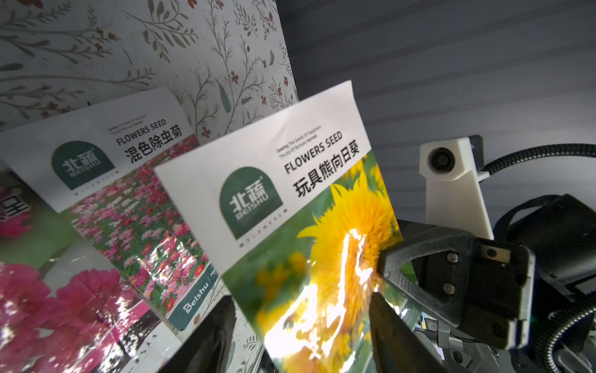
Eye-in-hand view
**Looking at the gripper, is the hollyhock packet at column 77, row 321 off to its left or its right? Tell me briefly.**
Looks like left.

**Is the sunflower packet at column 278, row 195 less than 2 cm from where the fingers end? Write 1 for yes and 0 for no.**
0

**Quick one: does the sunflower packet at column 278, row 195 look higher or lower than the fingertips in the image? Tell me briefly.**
The sunflower packet at column 278, row 195 is higher in the image.

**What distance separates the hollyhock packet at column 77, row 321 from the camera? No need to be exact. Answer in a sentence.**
The depth is 13 cm.

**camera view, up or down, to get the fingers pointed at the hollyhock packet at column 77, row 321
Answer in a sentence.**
It's down.

